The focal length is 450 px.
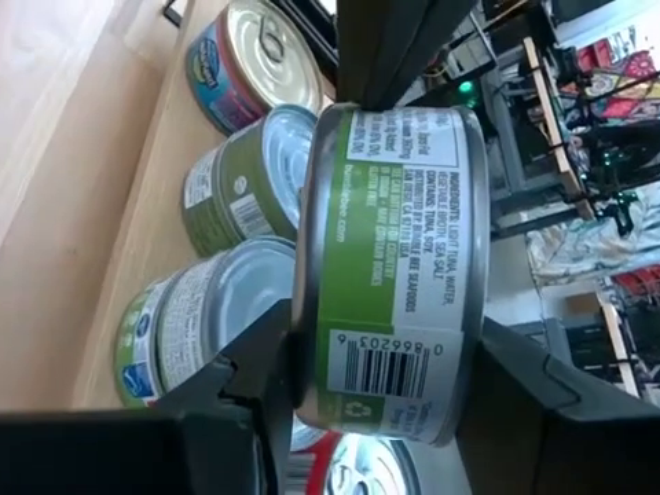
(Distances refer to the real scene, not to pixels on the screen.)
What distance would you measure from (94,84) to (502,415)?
0.29m

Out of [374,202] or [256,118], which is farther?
[256,118]

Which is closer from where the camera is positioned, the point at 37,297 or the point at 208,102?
the point at 37,297

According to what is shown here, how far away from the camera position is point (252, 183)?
20.6 cm

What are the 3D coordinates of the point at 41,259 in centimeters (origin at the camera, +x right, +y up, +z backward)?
(-14.3, -0.6, -21.5)

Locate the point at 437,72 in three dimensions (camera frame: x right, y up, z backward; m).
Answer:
(0.846, 1.380, -3.540)

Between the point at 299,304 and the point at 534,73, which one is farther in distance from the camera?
the point at 534,73

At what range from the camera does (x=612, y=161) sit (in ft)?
10.18

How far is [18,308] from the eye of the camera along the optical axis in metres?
0.20

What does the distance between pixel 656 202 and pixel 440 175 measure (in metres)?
4.42

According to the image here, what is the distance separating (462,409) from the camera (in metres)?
0.09

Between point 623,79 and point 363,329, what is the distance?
14.743ft

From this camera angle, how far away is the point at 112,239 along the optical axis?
0.816 feet

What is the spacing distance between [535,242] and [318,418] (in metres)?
4.34

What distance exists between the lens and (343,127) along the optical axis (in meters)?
0.10

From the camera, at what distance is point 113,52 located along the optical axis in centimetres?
28.5

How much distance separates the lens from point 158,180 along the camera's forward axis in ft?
0.76

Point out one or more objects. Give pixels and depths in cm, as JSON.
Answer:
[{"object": "green-labelled can", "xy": [393, 261], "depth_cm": 8.4}]
